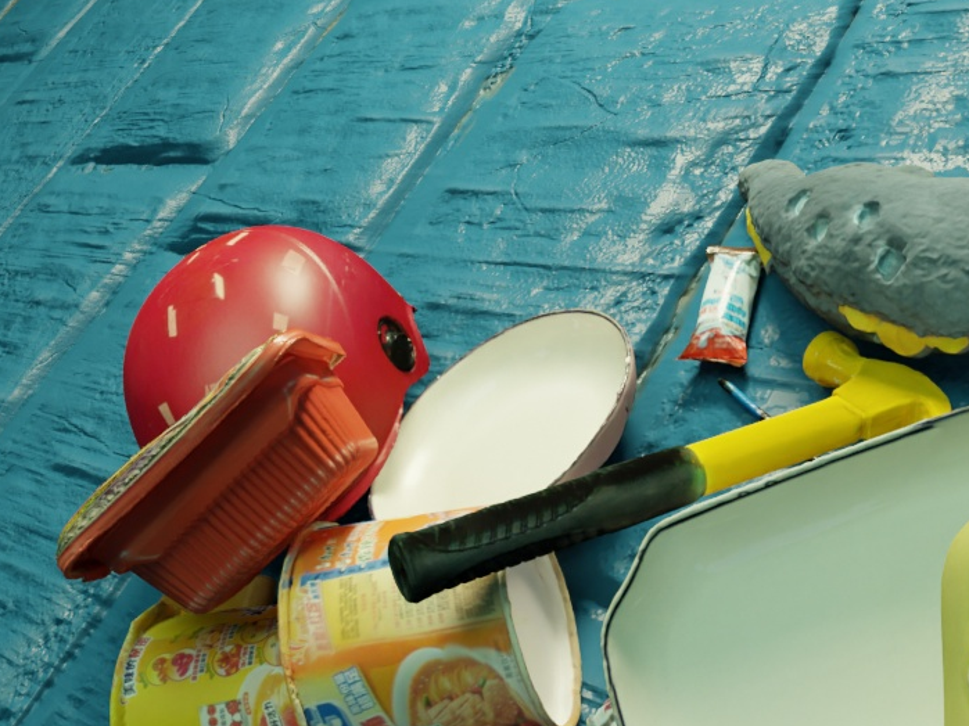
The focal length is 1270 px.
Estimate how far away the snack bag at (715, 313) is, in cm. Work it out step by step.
Edge pixels: (731, 247), (712, 362)
Actual size across the view ≈ 7.2 cm
Size in the image = sqrt((731 - 712)^2 + (362 - 247)^2) = 117 px
Depth = focal length * actual size / size in the image = 1270 * 7.2 / 117 = 78.2 cm
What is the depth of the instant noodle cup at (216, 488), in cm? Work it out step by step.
Edge pixels: (68, 578), (332, 340)
Actual size across the view ≈ 18.7 cm
Size in the image = sqrt((332 - 68)^2 + (578 - 340)^2) = 355 px
Depth = focal length * actual size / size in the image = 1270 * 18.7 / 355 = 66.9 cm
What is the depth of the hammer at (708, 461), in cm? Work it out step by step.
Edge pixels: (389, 564), (922, 372)
Actual size across the view ≈ 27.2 cm
Size in the image = sqrt((922 - 389)^2 + (564 - 372)^2) = 567 px
Depth = focal length * actual size / size in the image = 1270 * 27.2 / 567 = 60.9 cm
